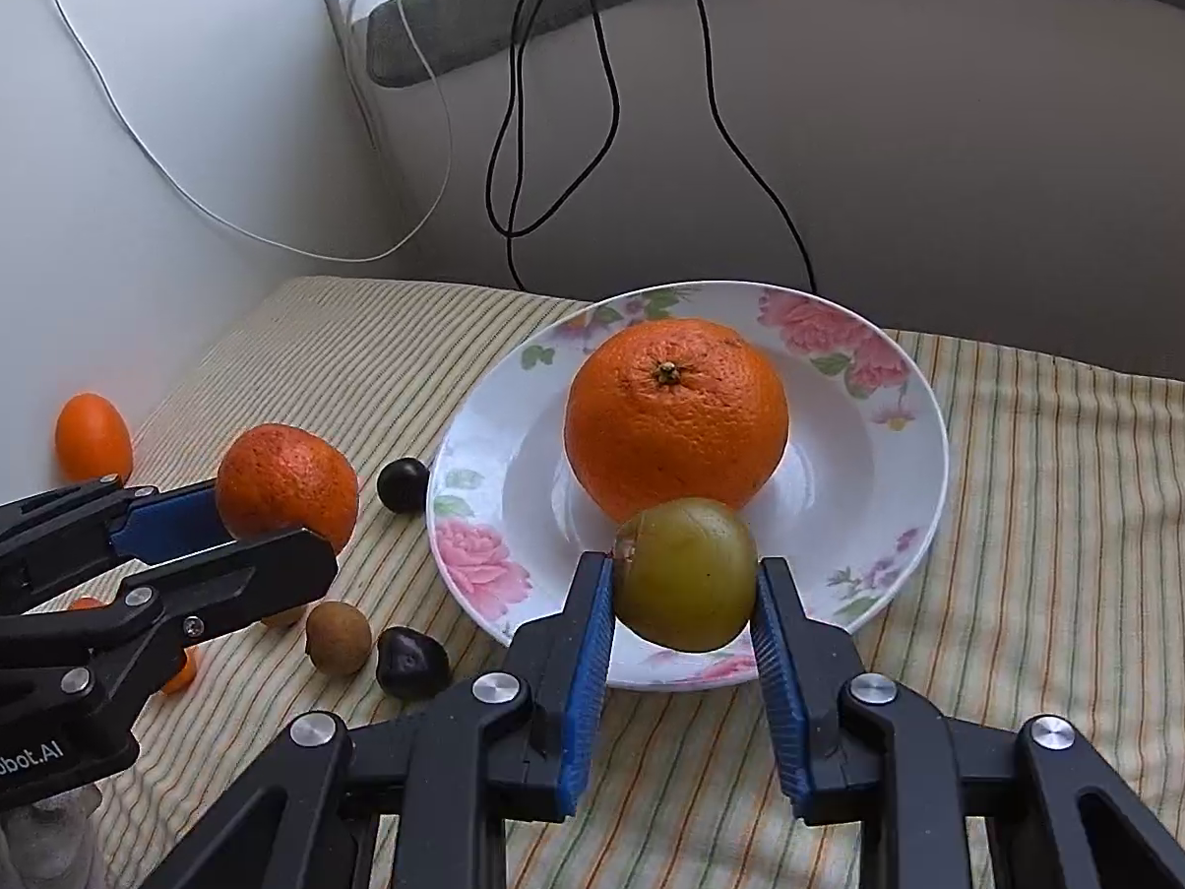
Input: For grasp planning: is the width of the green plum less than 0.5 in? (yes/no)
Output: no
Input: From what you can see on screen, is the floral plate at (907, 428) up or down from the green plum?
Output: up
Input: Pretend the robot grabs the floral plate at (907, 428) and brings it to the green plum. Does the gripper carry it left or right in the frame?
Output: left
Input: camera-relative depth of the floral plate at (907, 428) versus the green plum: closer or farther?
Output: farther
